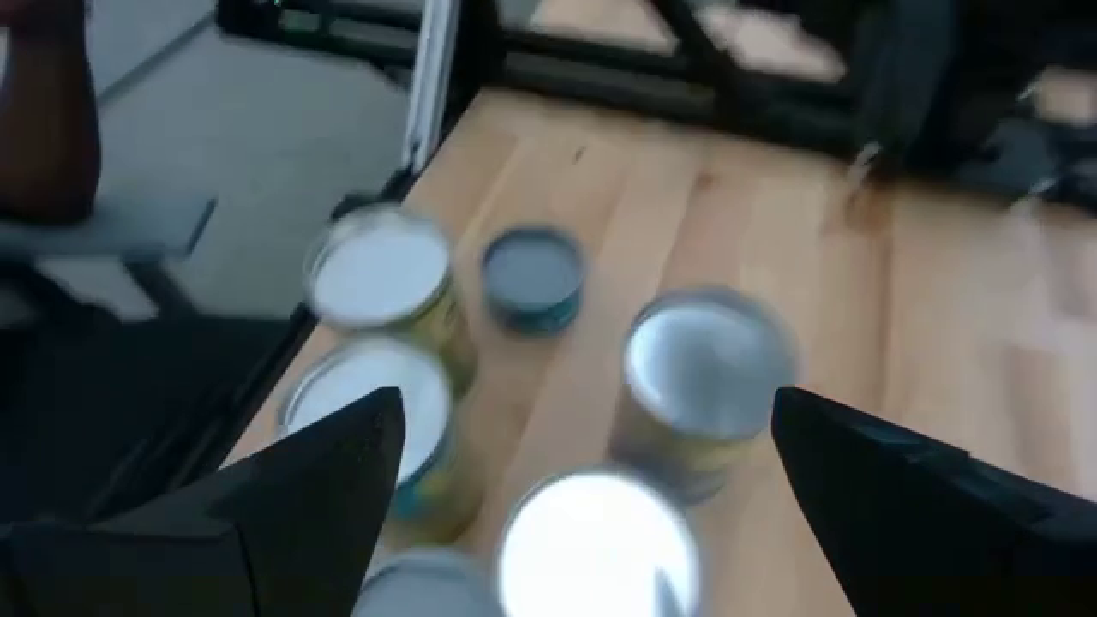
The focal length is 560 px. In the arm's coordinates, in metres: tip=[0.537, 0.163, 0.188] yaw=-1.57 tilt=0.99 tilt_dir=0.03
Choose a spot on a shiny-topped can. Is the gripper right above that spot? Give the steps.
Shiny-topped can: pixel (600, 557)
Where the gripper would land: (588, 534)
Offset right in the picture ≈ 0.004 m
Offset up in the picture ≈ -0.007 m
Picture right, in the arm's axes = (cos(yaw), sin(yaw)) = (cos(-1.57), sin(-1.57)) = (0.001, -1.000)
Picture up, in the arm's axes = (-sin(yaw), cos(yaw)) = (1.000, 0.001)
Move = offset right × picture right + offset up × picture up = 0.004 × (0.001, -1.000) + (-0.007) × (1.000, 0.001) = (-0.007, -0.004) m
Target = tip + move = (0.537, 0.163) + (-0.007, -0.004) = (0.530, 0.159) m
Length of the move = √((-0.007)² + (-0.004)²) = 0.008 m
Lined up (within 0.02 m)? 0.008 < 0.02, so yes
